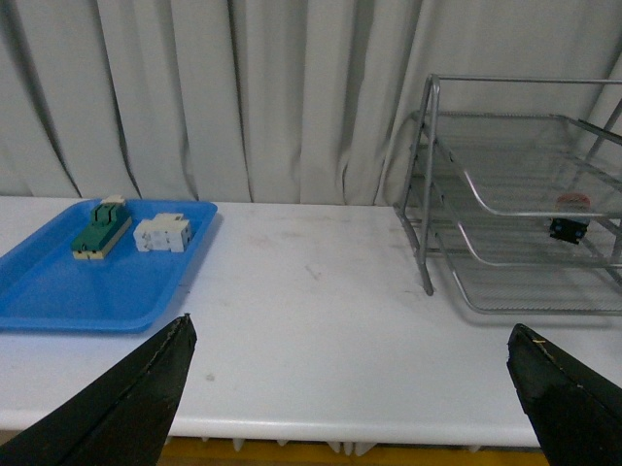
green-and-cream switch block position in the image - 100,230
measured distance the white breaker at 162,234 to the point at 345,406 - 390 mm
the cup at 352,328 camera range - cup not found
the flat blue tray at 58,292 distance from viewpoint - 533 mm
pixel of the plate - no plate in this image
